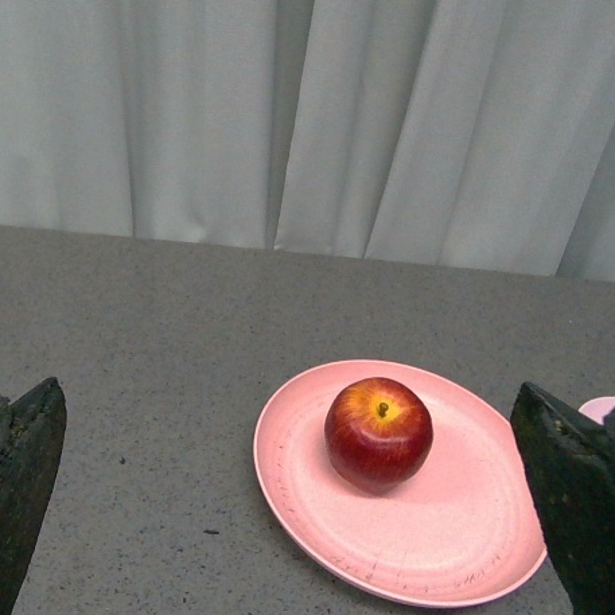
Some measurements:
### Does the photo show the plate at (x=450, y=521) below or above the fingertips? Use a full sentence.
The plate at (x=450, y=521) appears below the fingertips in the photo.

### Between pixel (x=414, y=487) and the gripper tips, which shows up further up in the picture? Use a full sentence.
The gripper tips are further up in the picture.

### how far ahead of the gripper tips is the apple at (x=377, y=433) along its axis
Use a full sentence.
The along-axis distance from the fingertips to the apple at (x=377, y=433) works out to 8.1 inches.

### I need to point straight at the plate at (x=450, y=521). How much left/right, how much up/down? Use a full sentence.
To point right at the plate at (x=450, y=521), I need to shift 6.0 inches to the right and 10.9 inches down.

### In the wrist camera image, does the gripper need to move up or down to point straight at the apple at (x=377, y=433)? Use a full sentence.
To aim directly at the apple at (x=377, y=433), the end effector must shift, in its own camera frame, down.

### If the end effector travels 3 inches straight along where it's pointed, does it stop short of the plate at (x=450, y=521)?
Yes.

